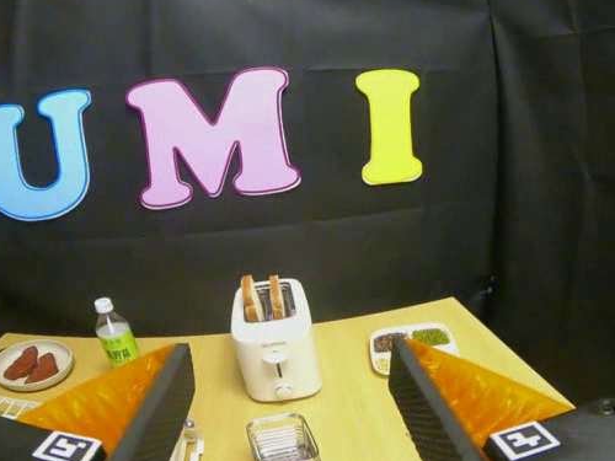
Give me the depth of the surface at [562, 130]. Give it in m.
About 0.817 m.
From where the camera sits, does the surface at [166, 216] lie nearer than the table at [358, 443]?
no
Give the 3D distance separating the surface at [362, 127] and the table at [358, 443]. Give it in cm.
About 71.3 cm apart.
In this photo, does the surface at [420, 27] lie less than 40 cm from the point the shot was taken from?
no
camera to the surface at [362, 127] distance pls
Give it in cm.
Depth: 86.1 cm.
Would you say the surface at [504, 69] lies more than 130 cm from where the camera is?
no
